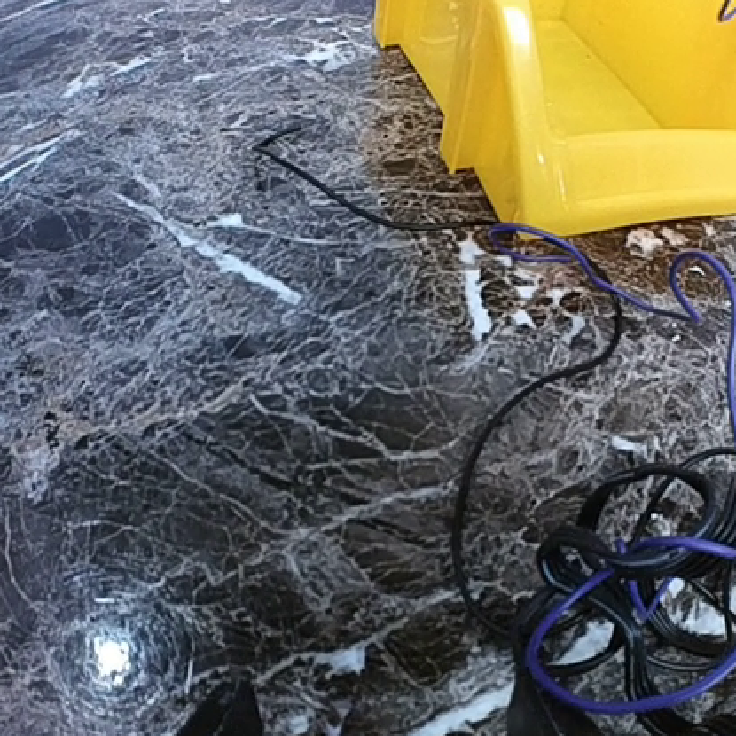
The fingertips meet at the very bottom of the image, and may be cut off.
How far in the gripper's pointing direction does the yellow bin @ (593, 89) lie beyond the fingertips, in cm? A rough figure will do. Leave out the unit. 21
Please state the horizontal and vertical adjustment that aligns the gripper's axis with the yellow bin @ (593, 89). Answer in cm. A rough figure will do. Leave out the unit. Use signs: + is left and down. -10, -11
